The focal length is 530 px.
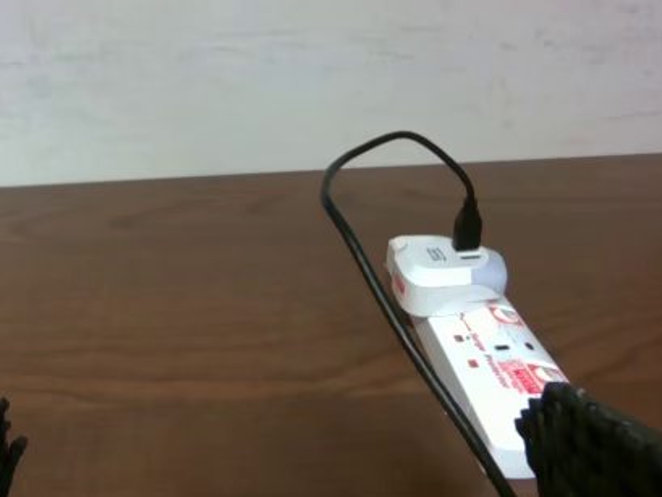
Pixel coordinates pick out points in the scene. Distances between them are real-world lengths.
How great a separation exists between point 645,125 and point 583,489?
0.70m

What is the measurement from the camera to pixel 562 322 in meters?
0.39

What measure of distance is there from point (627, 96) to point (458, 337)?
466mm

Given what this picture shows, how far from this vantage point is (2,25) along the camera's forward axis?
1.581 feet

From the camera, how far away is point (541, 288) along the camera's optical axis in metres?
0.43

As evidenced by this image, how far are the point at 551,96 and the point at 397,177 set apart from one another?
200 mm

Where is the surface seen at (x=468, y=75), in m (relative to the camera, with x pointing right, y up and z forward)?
(0.148, 0.190, 0.604)

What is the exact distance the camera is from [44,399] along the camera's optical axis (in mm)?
304

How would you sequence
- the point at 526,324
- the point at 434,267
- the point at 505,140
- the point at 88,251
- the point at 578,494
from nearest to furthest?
the point at 578,494 → the point at 434,267 → the point at 526,324 → the point at 88,251 → the point at 505,140

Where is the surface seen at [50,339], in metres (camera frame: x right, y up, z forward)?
(-0.200, -0.065, 0.350)

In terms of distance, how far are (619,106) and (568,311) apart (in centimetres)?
36.2

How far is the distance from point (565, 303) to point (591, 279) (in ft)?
0.15

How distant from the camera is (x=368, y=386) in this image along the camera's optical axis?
33.0cm

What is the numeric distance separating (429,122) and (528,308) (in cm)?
29.0

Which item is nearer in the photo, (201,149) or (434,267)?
(434,267)

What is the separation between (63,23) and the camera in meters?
0.49

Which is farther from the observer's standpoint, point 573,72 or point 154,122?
point 573,72

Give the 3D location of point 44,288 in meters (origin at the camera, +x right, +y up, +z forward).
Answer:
(-0.235, -0.033, 0.401)

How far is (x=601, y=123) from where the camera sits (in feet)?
2.18

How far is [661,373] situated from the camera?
1.168 ft

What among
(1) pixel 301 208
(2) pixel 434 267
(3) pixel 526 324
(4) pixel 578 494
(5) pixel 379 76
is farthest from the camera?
(5) pixel 379 76

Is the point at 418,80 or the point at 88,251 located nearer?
the point at 88,251

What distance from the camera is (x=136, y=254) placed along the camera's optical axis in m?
0.45
